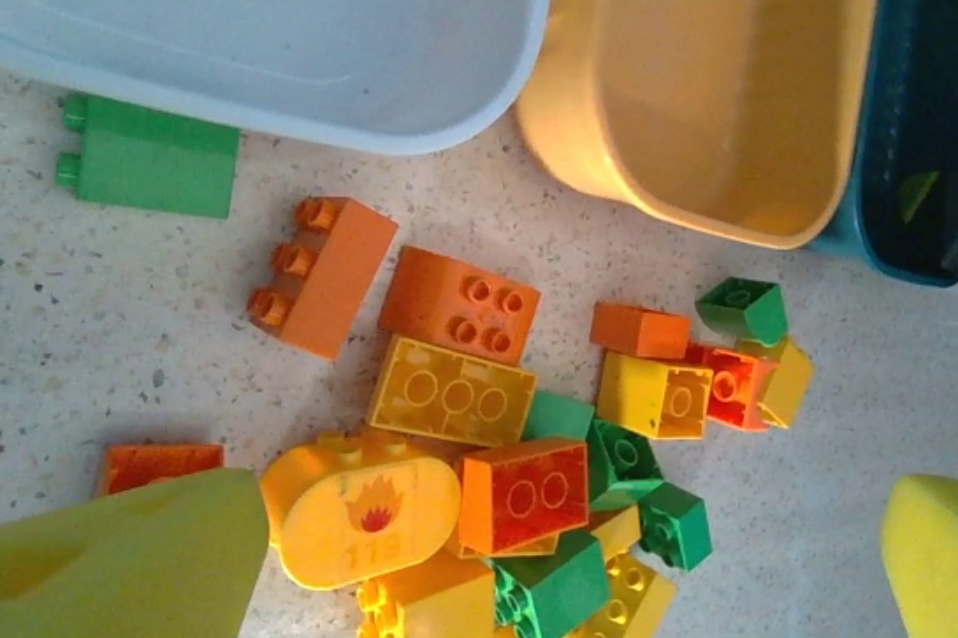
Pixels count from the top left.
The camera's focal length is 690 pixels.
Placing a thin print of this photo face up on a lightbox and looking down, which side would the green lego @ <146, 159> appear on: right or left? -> left
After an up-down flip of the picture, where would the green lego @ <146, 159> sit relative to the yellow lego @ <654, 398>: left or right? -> left
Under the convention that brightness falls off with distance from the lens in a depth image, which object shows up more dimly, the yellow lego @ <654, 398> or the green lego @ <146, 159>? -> the yellow lego
